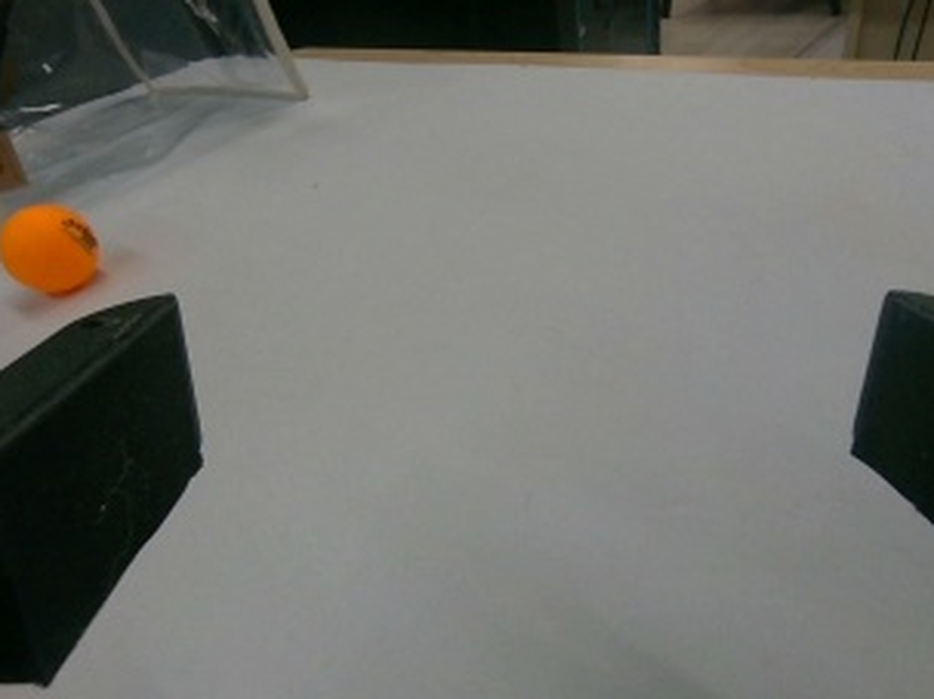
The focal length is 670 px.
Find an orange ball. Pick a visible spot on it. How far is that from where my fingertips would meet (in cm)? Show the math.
Where the fingertips would meet: at (529, 368), depth ≈ 11.2 cm
Orange ball: at (47, 250), depth ≈ 29.4 cm
Forward = object depth - fingertip depth = 29.4 - 11.2 = 18.2 cm
Right of the fingertips ≈ -19.8 cm
Down from the fingertips ≈ -4.1 cm
Distance = √(forward² + right² + down²) = √(18.2² + (-19.8)² + (-4.1)²) = 27.2 cm
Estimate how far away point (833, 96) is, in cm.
35.2
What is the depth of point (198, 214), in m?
0.368
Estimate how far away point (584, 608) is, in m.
0.145
